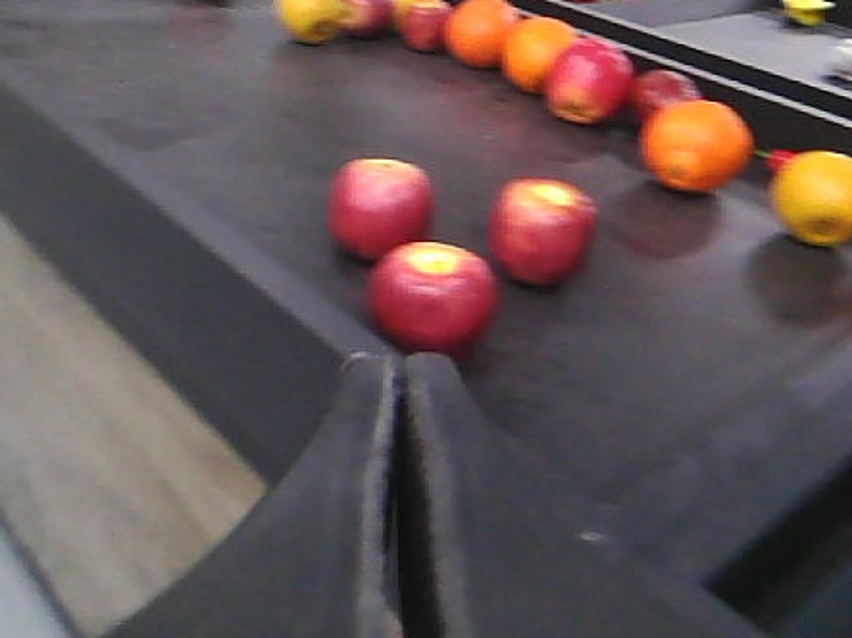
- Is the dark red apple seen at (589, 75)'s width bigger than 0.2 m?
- Nope.
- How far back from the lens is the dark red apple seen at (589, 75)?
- 106.2 cm from the camera.
